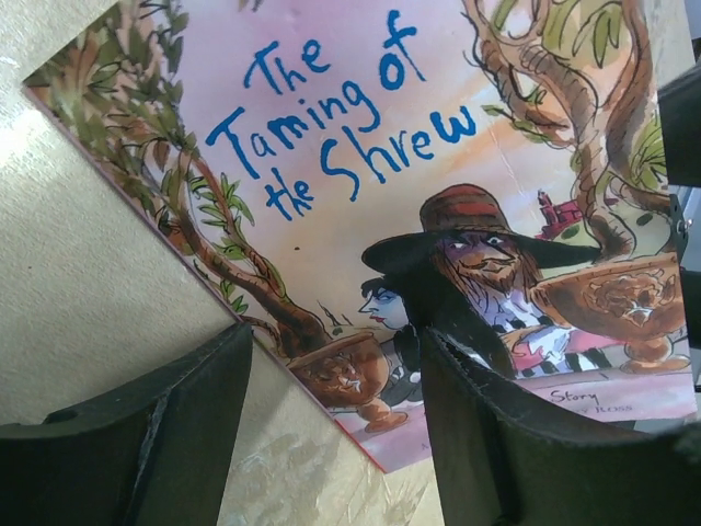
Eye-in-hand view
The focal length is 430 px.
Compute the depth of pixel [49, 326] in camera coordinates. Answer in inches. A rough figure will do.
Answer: That's 5 inches.
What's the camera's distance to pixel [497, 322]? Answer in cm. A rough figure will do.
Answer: About 14 centimeters from the camera.
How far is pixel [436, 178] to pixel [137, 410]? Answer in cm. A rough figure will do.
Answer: About 9 centimeters, straight-line.
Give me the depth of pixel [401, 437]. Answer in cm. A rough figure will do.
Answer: The depth is 19 centimeters.
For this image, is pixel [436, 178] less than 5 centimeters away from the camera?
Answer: no
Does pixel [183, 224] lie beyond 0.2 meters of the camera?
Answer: no
